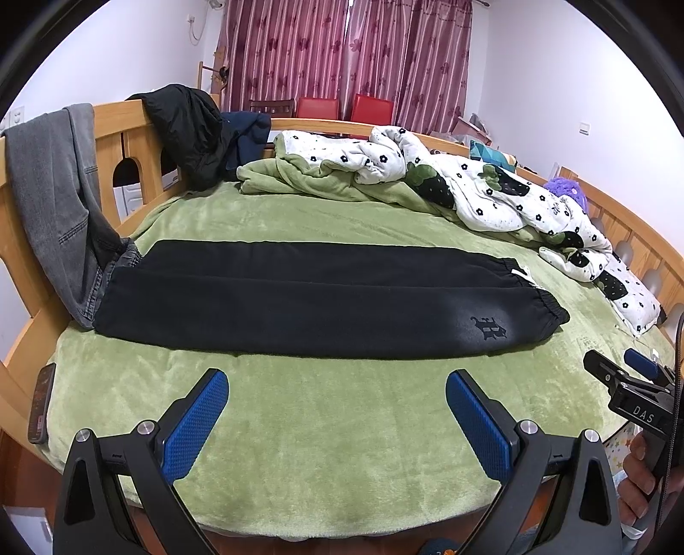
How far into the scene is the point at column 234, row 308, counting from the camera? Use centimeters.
About 38.1 cm.
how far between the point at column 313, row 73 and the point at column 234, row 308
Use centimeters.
About 239.9 cm.
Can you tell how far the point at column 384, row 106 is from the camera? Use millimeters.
About 1827 mm.
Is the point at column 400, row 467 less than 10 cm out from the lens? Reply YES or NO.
NO.
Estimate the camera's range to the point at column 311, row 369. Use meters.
About 0.335 m.
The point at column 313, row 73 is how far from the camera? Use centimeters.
About 170.2 cm.
